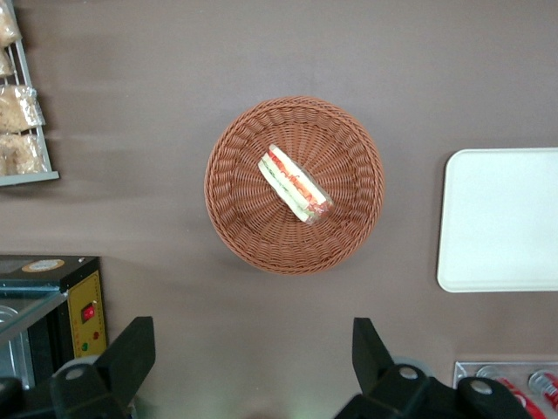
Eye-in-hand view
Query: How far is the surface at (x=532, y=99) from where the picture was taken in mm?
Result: Roughly 571 millimetres.
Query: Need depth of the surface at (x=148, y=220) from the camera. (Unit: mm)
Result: 619 millimetres from the camera.
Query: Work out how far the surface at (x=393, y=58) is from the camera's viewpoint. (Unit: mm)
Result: About 560 millimetres.
